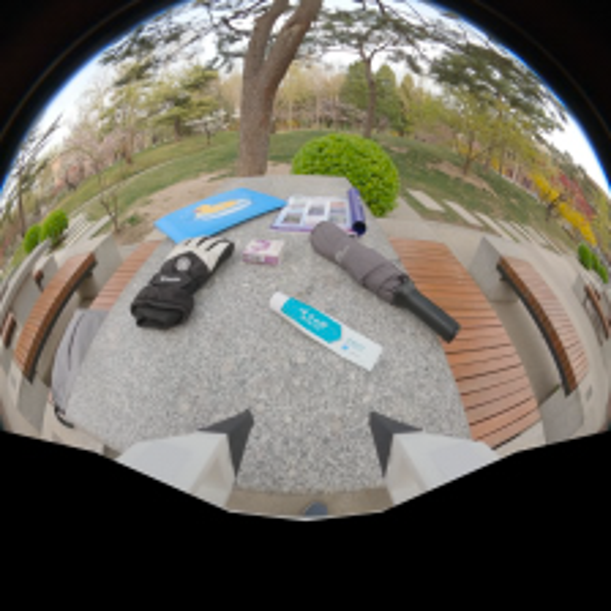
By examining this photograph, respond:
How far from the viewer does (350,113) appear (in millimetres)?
3689

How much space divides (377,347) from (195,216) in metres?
0.583

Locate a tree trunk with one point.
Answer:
(260,96)

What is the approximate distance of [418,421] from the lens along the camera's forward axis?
235 mm

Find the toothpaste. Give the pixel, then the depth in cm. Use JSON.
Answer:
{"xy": [325, 328], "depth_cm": 31.8}

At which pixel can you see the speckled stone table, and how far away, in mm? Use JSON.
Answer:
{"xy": [178, 396], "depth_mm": 250}

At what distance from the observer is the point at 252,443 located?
0.220 metres

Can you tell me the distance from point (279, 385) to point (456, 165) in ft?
21.523

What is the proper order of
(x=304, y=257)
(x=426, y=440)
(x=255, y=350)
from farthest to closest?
(x=304, y=257)
(x=255, y=350)
(x=426, y=440)

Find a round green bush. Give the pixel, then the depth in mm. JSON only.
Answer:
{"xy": [347, 167], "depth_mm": 1660}

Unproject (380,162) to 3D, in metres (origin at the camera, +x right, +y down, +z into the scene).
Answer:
(0.628, -1.218, 1.661)

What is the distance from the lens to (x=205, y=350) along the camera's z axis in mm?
303

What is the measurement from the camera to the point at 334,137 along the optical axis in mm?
1632

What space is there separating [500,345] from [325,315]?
2.953ft

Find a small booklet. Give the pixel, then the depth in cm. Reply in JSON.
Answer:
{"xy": [312, 211], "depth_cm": 63.1}

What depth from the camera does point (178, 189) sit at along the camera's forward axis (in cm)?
311.8

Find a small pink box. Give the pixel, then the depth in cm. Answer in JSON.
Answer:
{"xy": [263, 252], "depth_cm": 43.7}

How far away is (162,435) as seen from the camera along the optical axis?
210 millimetres

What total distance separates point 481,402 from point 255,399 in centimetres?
73.7

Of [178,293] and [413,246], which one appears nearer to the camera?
[178,293]

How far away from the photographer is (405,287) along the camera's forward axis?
13.42 inches

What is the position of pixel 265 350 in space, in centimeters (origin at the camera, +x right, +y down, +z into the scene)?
(-5.2, 5.7, 30.9)

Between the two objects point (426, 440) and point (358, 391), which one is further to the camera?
point (358, 391)
